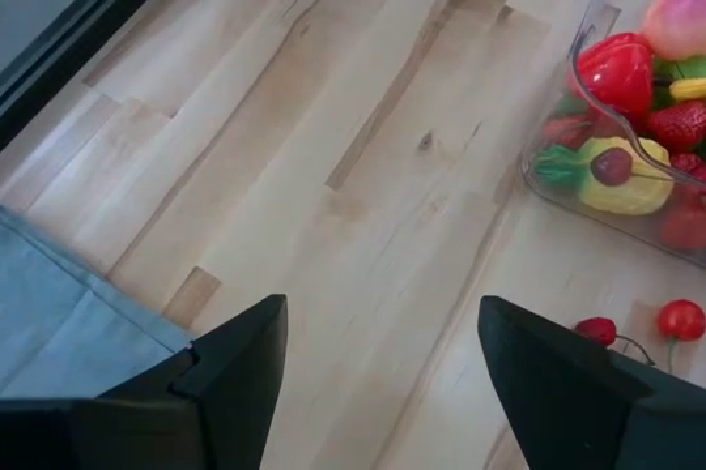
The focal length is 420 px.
1. what's the in-plane offset to the grey-blue cloth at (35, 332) from the tool tip's line
Reply in plain English.
Approximately 20.7 centimeters left and 9.1 centimeters down.
2. For alignment with the stem at (622, 337), how much vertical motion in the tool frame does the gripper need? Reply in plain English.
A correction of 9.3 centimeters down.
3. How much does the wrist need to advance for the fingertips to be even with the stem at (622, 337)? Reply in plain English.
13.2 centimeters ahead.
4. How much reach is still needed along the approach axis to get level with the grey-blue cloth? Reply in plain English.
About 13.2 centimeters along the axis.
5. How far left or right of the fingertips is the stem at (622, 337)? Reply in plain English.
Estimate: 16.4 centimeters right.
